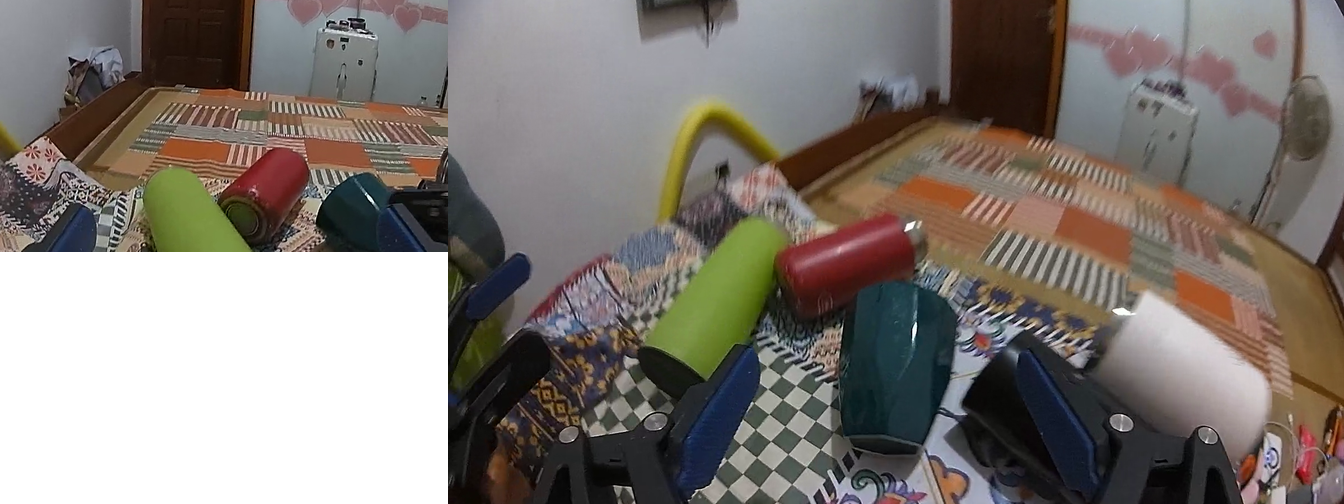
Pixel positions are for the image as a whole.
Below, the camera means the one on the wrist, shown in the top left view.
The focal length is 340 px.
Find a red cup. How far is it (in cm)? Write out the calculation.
Pixel: (268, 197)
Edges: (247, 168), (288, 214)
Apparent span = √((288 - 247)² + (214 - 168)²) = 62 px
Actual span ≈ 5.5 cm
Distance = focal length × actual span / apparent span = 340 × 5.5 / 62 = 30.2 cm
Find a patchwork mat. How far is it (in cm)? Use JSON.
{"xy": [293, 129], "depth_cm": 105.5}
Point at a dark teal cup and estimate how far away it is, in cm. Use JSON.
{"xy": [347, 222], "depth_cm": 24.8}
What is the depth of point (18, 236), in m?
0.352
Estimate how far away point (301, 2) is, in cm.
206.2
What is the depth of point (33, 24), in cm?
135.0
